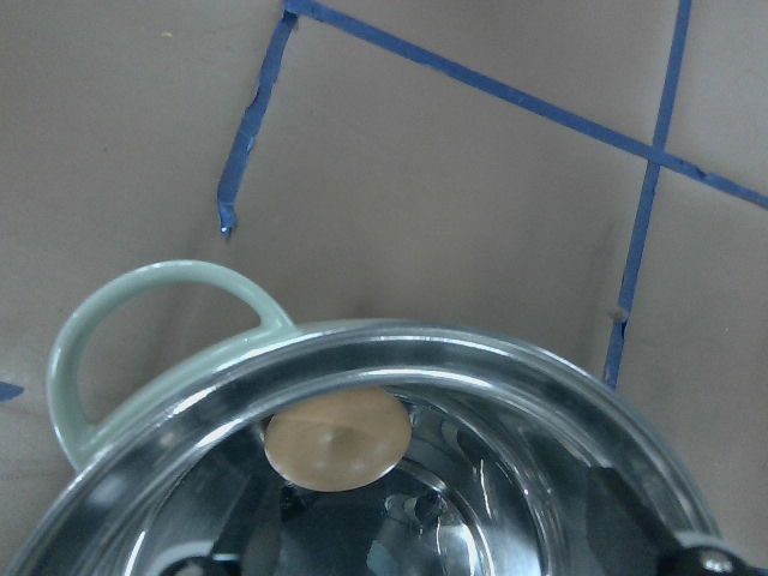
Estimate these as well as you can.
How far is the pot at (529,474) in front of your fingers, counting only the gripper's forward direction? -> 2.8 in
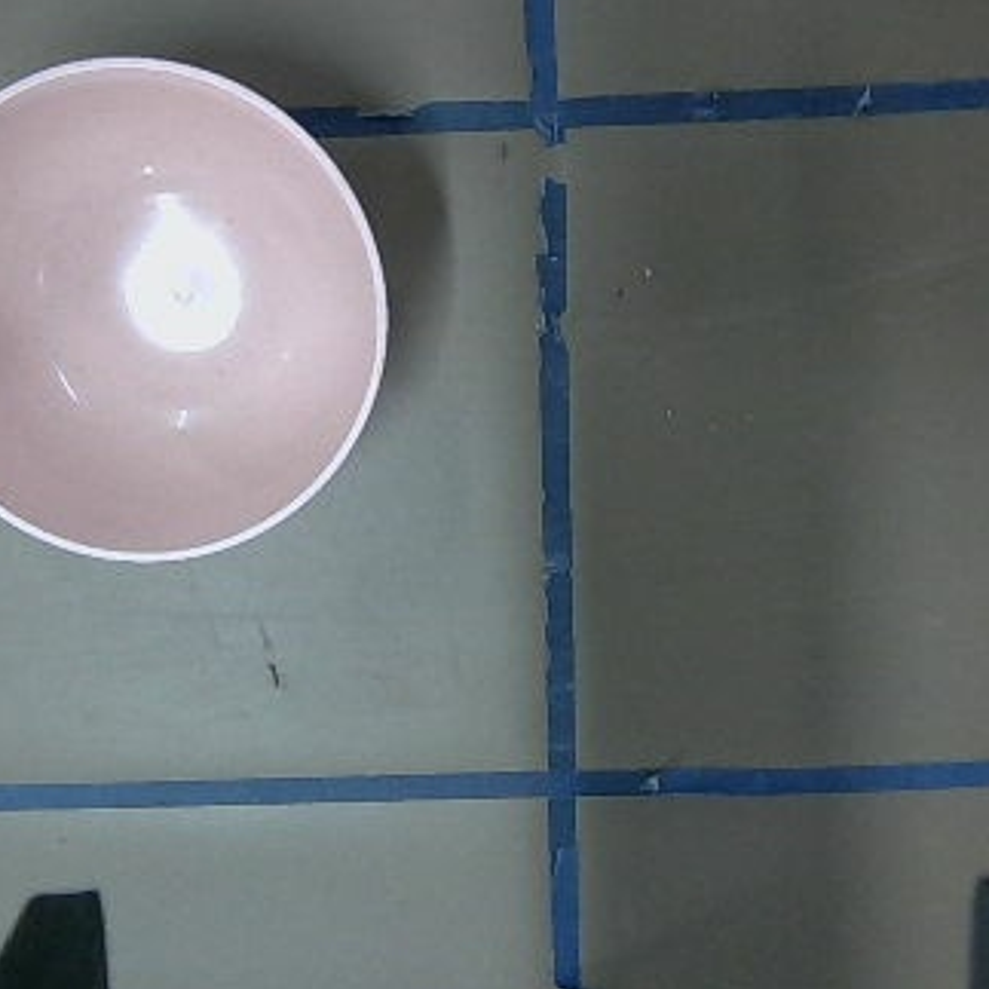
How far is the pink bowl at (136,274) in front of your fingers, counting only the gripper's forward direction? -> 12.9 in
